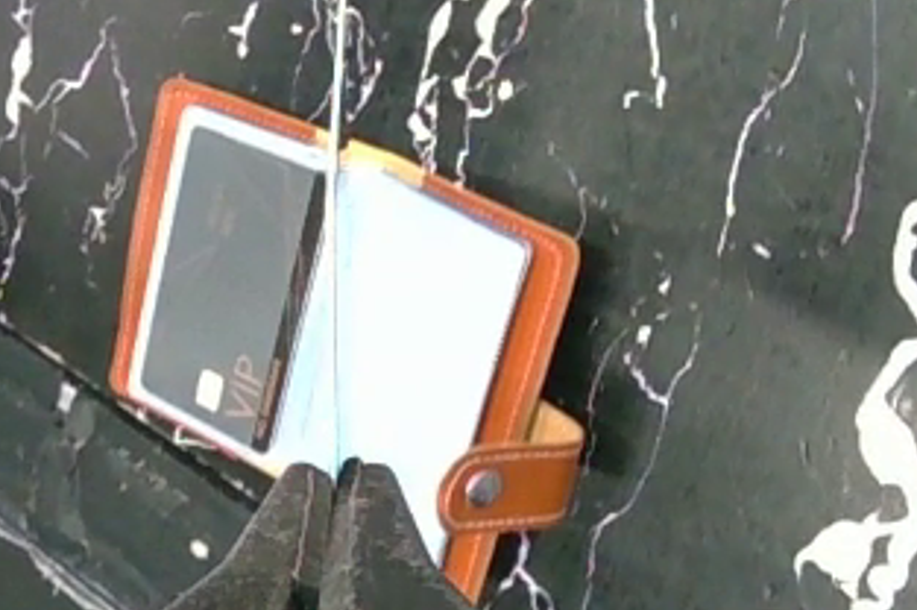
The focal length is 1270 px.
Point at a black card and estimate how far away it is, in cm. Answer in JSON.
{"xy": [247, 195], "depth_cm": 36.8}
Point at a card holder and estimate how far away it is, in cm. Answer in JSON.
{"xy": [505, 488], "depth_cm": 29.1}
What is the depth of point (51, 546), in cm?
45.4
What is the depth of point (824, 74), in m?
0.28
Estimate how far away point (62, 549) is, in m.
0.45
